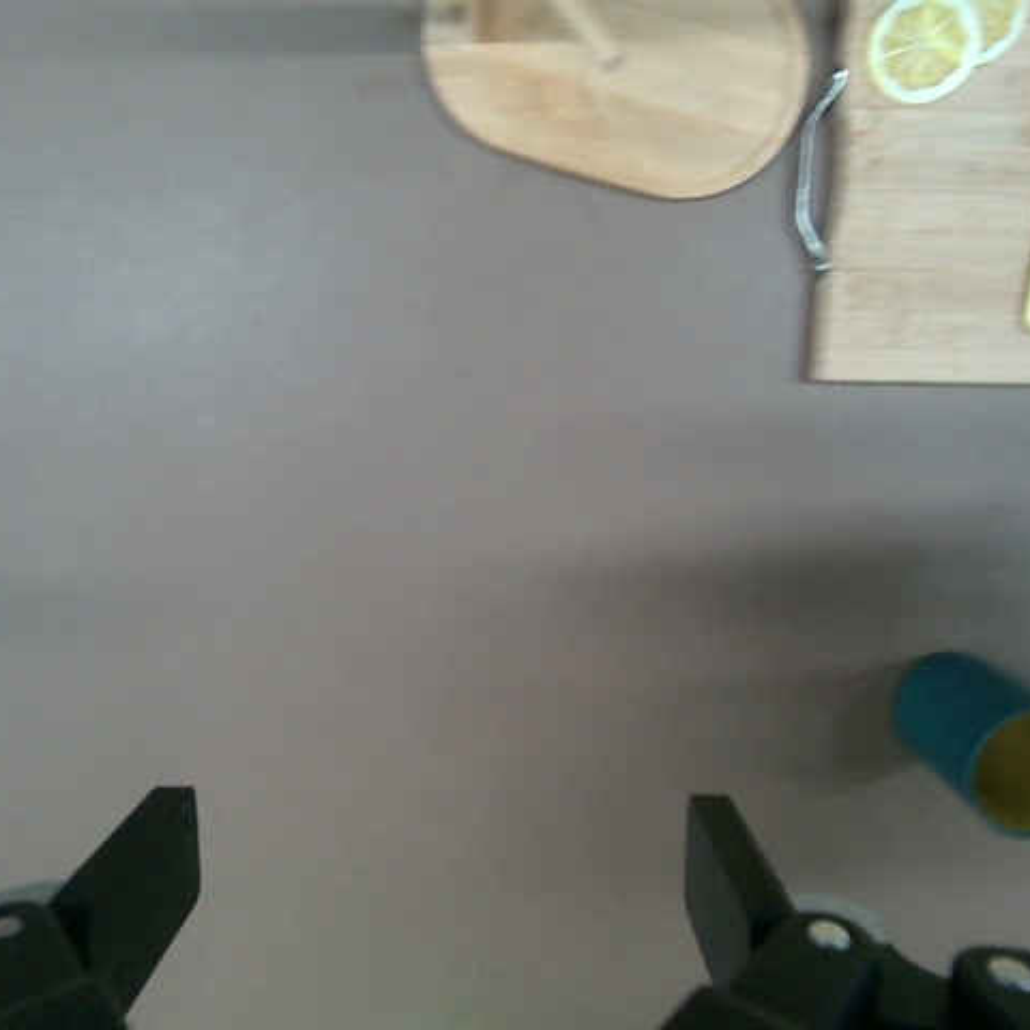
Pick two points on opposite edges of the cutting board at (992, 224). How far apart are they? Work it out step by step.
Real size ≈ 18.1 cm
Edge pixels: (992, 63), (992, 383)
Size in pixels = 383 - 63 = 320 px
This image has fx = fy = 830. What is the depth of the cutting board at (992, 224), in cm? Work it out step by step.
Distance from the camera = focal length * real size / size in pixels = 830 * 18.1 / 320 = 46.9 cm
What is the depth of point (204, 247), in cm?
49.1
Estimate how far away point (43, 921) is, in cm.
10.8
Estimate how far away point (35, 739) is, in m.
0.547
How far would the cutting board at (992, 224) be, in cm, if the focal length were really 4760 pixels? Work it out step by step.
Distance from the camera = focal length * real size / size in pixels = 4760 * 18.1 / 320 = 269.2 cm
